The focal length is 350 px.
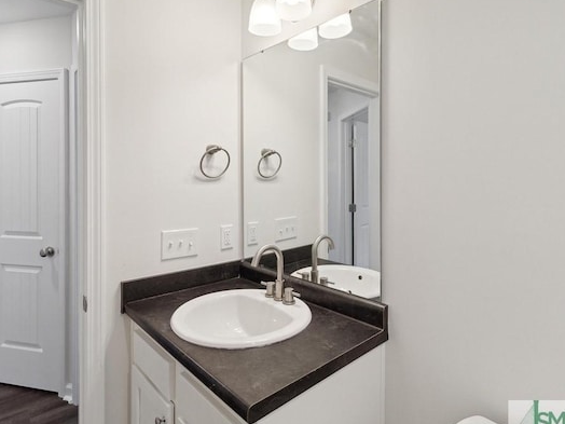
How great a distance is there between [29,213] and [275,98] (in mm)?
1834

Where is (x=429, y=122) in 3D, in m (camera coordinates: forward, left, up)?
(1.06, -0.44, 0.27)

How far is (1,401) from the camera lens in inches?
84.3

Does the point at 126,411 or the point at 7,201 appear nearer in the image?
the point at 126,411

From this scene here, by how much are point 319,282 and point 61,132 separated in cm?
189

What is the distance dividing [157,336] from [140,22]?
122cm

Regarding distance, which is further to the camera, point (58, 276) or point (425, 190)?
point (58, 276)

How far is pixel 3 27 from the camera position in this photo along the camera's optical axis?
2.28 metres

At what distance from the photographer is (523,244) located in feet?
2.94

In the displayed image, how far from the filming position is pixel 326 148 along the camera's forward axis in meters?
1.41

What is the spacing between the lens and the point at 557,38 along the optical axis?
2.75 ft

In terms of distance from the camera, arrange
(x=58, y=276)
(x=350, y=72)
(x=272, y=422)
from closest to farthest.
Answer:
(x=272, y=422)
(x=350, y=72)
(x=58, y=276)

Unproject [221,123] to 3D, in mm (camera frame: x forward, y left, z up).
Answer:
(1659, 292, 423)

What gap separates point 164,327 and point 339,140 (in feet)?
3.03

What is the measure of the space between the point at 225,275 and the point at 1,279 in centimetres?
178

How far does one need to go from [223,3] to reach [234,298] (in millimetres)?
1374

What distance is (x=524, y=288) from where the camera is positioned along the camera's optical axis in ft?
2.94

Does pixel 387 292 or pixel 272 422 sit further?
pixel 387 292

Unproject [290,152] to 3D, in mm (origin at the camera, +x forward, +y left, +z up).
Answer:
(1576, -36, 269)

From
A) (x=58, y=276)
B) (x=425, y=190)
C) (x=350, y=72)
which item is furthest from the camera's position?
(x=58, y=276)

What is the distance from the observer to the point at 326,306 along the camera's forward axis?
1315 millimetres

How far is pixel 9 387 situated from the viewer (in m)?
2.31

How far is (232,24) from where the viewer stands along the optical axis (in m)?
1.70
